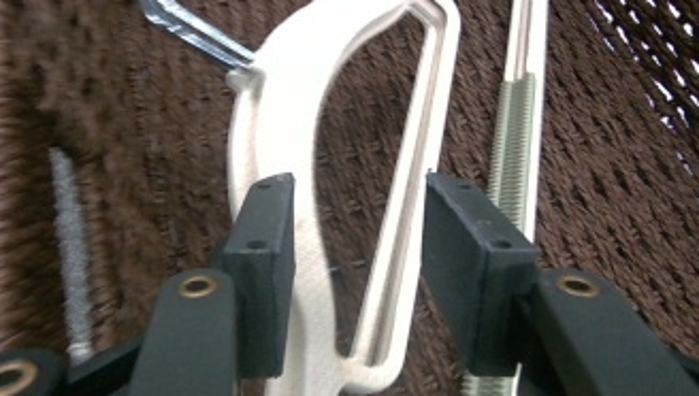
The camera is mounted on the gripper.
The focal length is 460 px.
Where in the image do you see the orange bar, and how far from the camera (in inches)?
I don't see an orange bar.

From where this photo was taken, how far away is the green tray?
No green tray in view, so I can't say.

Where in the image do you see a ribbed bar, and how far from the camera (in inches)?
514,137, 8.8 inches

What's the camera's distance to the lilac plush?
There isn't a lilac plush in this view.

